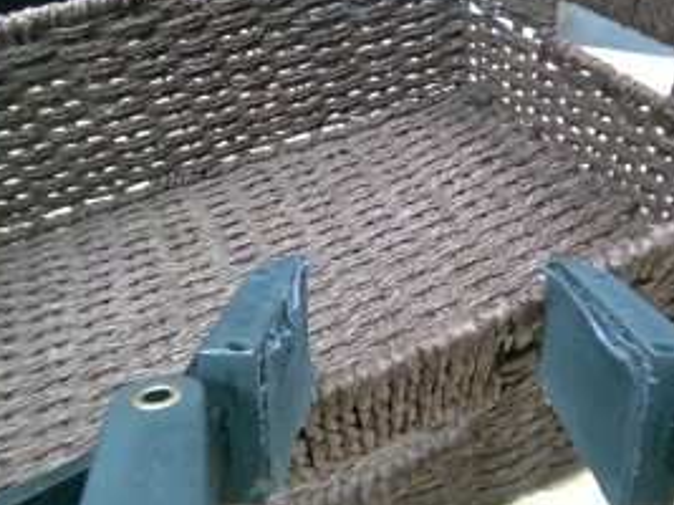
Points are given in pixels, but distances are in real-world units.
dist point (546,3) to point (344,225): 165 millimeters
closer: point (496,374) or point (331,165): point (496,374)
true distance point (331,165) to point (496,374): 220 millimeters
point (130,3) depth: 288 millimeters
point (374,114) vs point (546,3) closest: point (546,3)
